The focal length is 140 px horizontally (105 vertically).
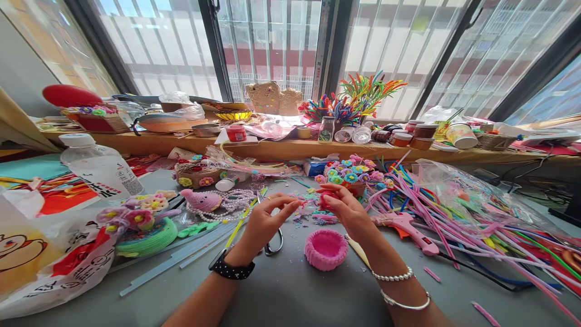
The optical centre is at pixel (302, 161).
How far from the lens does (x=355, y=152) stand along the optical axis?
53.6 cm

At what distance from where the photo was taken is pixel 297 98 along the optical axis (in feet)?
3.314

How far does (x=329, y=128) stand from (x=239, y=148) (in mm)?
362

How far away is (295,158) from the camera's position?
1.863 feet

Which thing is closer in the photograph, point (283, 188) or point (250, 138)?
point (283, 188)

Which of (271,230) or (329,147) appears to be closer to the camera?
(271,230)

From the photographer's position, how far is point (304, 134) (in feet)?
1.964

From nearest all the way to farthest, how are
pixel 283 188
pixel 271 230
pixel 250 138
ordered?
pixel 271 230, pixel 283 188, pixel 250 138

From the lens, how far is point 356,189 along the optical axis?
416mm

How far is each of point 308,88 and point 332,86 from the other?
0.517 ft

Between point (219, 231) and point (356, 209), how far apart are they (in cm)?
28.5

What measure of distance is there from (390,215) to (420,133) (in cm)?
42.8

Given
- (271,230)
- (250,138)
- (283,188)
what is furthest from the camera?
(250,138)

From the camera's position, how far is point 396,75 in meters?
1.005

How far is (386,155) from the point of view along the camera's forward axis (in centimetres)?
55.2

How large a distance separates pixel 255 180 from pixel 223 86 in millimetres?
977

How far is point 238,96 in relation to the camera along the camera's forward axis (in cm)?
103.5

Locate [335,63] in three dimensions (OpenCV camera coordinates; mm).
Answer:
(198, -793, 872)

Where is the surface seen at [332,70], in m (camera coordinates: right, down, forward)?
(0.184, -0.756, 0.901)

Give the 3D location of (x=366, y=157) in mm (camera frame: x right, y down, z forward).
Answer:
(247, -22, 556)

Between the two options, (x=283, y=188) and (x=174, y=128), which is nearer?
(x=283, y=188)

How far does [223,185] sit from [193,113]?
1.607 ft

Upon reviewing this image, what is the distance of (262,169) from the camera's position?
474mm
